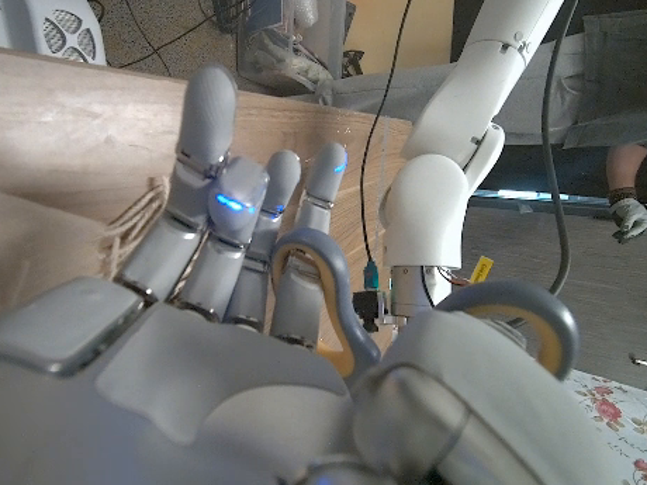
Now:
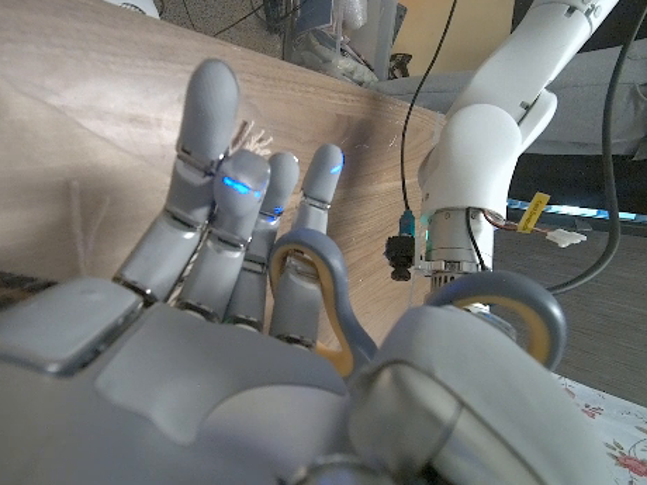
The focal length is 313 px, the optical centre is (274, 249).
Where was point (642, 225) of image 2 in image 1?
[574, 205]
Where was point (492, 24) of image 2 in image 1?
[441, 19]
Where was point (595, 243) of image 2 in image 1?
[536, 223]
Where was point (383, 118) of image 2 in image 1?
[331, 130]
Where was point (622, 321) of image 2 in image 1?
[562, 292]
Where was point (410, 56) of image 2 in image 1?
[362, 53]
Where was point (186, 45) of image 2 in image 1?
[109, 85]
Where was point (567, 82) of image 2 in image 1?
hidden
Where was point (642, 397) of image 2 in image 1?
[582, 358]
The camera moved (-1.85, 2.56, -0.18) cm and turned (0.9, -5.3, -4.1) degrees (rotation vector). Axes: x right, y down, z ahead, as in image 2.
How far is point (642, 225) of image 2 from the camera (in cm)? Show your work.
Same point in image 1: (574, 205)
Lens distortion: small
With the camera's turn undone = (574, 205) rotated by (-0.9, 5.3, 4.1) degrees = (637, 231)
Shift in y = 231 − 225 = 6 px, too small to triangulate
Estimated depth ≈ 131.5 cm
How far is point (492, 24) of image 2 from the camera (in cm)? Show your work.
Same point in image 1: (441, 19)
Lens distortion: small, but non-square pixels can throw off triangulation
Estimated depth ≈ 151.1 cm
